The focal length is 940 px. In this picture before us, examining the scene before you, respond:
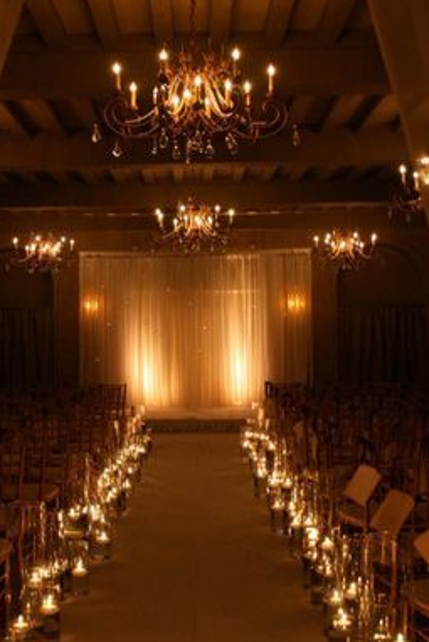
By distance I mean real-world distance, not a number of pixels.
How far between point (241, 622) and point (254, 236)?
1432 cm

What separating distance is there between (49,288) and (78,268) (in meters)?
0.83

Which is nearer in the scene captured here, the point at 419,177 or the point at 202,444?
the point at 419,177

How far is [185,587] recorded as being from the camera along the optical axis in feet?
21.1

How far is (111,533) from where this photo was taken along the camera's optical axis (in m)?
7.80

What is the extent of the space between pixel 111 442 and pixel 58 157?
11.9 ft

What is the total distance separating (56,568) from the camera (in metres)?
5.66

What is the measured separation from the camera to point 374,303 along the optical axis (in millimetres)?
19900

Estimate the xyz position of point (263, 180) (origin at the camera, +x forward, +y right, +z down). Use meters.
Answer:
(15.23, 0.79, -2.29)

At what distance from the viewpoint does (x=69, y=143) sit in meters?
11.4

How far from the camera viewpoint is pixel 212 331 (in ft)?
65.9

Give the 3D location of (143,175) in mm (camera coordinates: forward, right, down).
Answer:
(15224, -1153, -2377)

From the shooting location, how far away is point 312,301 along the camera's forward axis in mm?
19705

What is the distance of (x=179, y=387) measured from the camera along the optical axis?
2026cm

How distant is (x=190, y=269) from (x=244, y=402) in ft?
10.0

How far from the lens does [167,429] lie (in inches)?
691

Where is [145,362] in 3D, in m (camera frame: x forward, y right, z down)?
(20.10, -1.47, 0.86)

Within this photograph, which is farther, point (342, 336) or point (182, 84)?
point (342, 336)

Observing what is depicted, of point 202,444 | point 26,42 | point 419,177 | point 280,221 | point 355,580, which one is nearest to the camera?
point 419,177

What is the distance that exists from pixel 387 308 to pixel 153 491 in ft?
34.9

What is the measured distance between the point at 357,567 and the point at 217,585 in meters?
1.81

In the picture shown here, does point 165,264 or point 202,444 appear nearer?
point 202,444

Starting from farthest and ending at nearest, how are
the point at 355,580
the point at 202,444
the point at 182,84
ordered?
the point at 202,444 → the point at 182,84 → the point at 355,580
